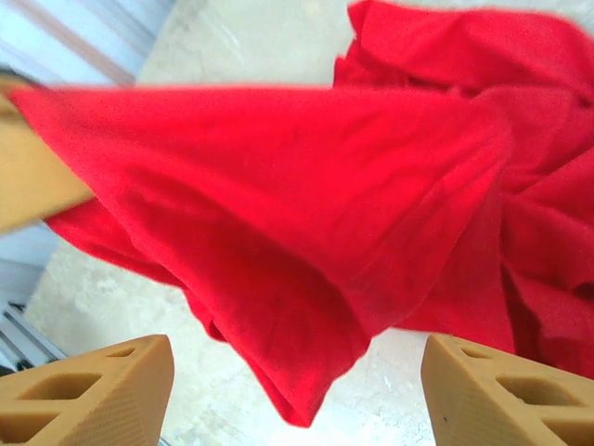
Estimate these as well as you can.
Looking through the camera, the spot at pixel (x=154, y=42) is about 78.1 cm away.
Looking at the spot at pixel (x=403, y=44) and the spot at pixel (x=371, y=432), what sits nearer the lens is the spot at pixel (x=371, y=432).
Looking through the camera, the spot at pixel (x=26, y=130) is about 10.1 cm away.
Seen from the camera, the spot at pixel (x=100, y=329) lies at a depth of 48.6 cm.
